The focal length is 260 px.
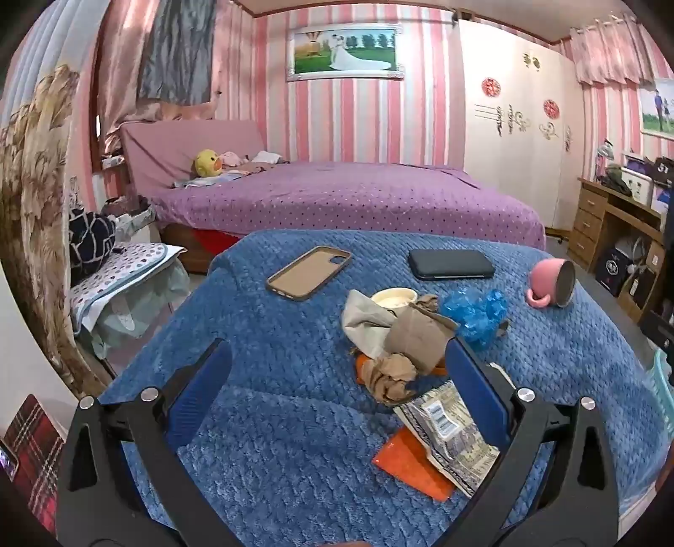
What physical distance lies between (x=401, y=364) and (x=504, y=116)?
2.671 meters

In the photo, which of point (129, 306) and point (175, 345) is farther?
point (129, 306)

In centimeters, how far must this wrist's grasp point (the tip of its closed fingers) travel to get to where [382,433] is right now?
12.3

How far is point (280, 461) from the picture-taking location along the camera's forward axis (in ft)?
0.534

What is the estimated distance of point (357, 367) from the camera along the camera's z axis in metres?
0.246

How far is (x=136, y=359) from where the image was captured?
239mm

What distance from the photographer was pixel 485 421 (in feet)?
0.220

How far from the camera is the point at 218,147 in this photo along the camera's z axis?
1998mm

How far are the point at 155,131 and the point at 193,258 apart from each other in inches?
37.77

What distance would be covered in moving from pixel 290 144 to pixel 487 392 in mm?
3211

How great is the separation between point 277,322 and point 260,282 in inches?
3.83

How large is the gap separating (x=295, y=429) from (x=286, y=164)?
2.586 m

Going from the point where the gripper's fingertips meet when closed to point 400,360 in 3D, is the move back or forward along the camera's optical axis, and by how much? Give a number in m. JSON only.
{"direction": "forward", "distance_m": 0.076}

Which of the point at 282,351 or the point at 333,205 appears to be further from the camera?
the point at 333,205

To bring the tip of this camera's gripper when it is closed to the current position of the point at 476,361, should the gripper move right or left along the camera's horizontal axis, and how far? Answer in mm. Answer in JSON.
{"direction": "right", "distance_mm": 54}

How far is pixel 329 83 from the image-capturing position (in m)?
2.421

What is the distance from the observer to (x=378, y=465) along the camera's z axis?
154 millimetres

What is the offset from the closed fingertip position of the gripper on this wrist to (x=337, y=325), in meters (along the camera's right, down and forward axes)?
(0.001, 0.035, 0.184)

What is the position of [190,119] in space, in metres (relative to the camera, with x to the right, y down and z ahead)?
(-1.214, -1.232, 1.650)

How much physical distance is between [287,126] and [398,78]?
1.417 meters

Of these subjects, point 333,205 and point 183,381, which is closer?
point 183,381

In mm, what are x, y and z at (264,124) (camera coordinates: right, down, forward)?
(-873, -1749, 2739)

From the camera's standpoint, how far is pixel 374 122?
258.5 centimetres

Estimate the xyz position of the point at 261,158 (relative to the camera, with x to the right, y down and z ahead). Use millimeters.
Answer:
(-818, -1197, 2596)

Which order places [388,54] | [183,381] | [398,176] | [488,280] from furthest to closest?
[388,54], [398,176], [488,280], [183,381]

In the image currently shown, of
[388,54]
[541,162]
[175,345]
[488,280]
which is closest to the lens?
[175,345]

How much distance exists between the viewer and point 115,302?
455mm
